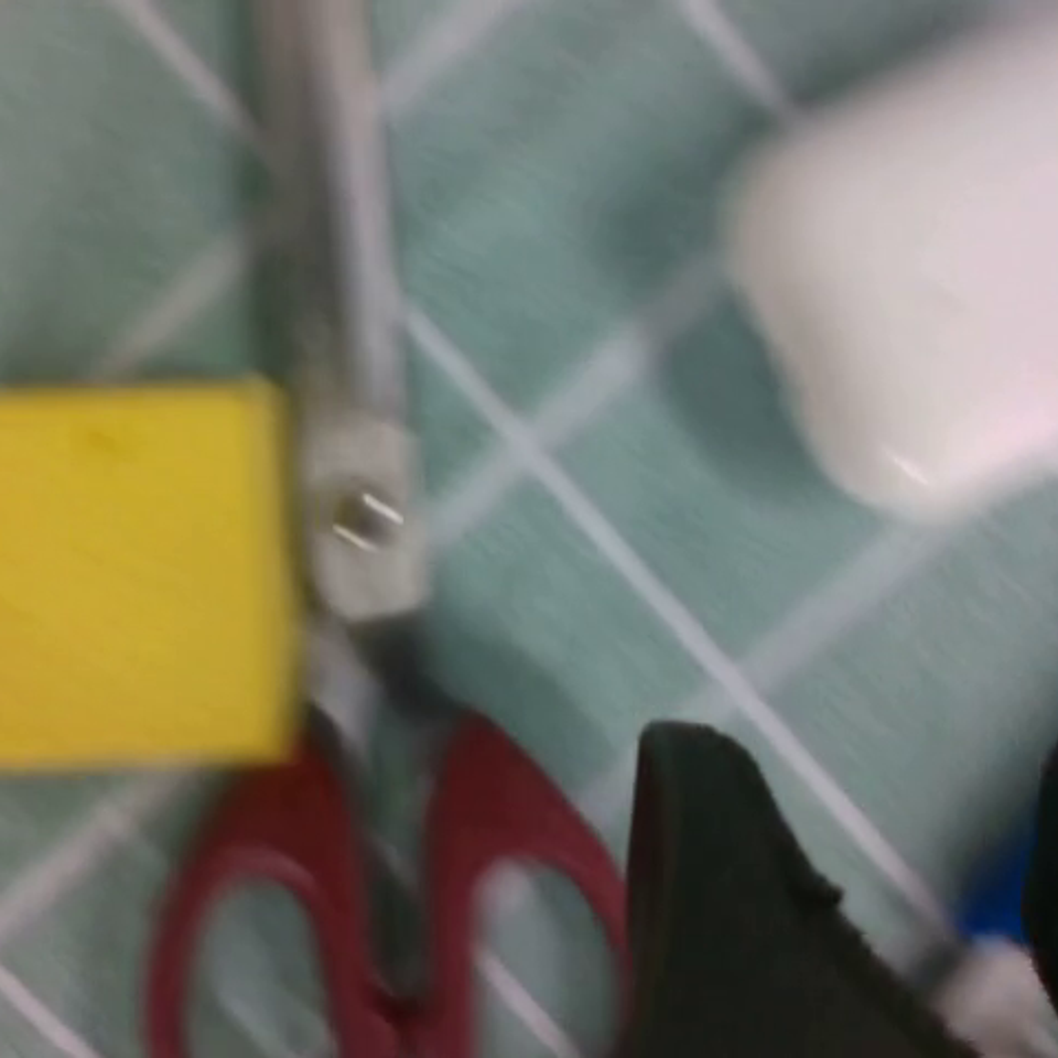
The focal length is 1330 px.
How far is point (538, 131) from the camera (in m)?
0.158
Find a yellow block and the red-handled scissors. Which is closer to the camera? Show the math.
Yellow block: at (104, 600), depth ≈ 12.9 cm
Red-handled scissors: at (285, 827), depth ≈ 16.1 cm
Comparison: 12.9 < 16.1
Closer to the camera: yellow block
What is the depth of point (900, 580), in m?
0.167
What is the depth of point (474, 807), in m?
0.162
